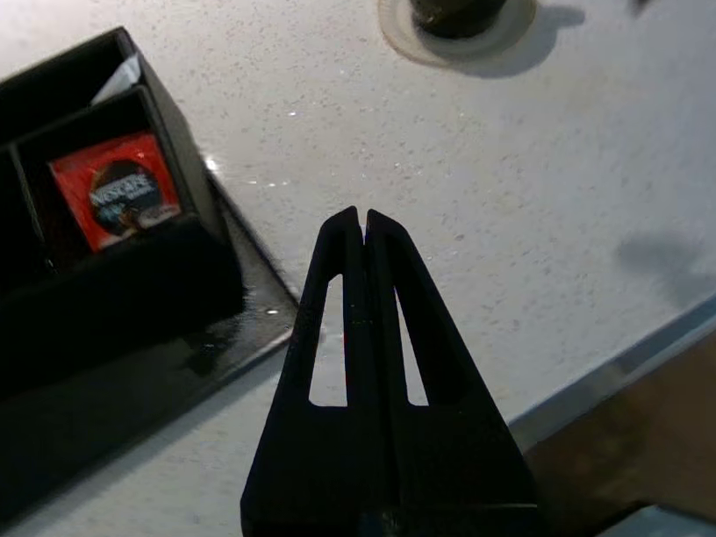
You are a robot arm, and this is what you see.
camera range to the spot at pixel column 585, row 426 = 111.2 centimeters
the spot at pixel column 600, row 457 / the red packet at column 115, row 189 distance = 104.7 centimeters
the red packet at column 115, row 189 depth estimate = 31.9 centimeters
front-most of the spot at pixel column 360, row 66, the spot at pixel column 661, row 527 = The spot at pixel column 360, row 66
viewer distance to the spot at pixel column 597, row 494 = 107.1 centimeters
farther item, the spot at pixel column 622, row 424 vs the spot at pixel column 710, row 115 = The spot at pixel column 622, row 424
